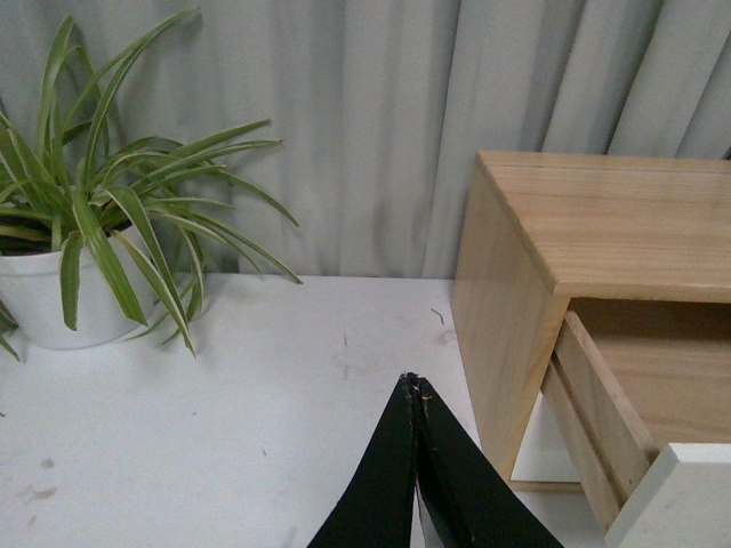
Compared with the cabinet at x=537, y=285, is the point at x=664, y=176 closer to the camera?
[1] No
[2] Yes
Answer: [1] No
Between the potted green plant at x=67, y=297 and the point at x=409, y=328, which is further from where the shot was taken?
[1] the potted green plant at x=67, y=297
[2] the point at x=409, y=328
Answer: [2] the point at x=409, y=328
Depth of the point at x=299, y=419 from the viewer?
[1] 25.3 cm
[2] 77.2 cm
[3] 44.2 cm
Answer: [3] 44.2 cm
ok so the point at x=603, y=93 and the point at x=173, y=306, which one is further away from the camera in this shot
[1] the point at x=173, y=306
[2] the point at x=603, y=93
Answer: [2] the point at x=603, y=93
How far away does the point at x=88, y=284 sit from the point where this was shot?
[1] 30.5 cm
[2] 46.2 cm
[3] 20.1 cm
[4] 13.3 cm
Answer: [2] 46.2 cm
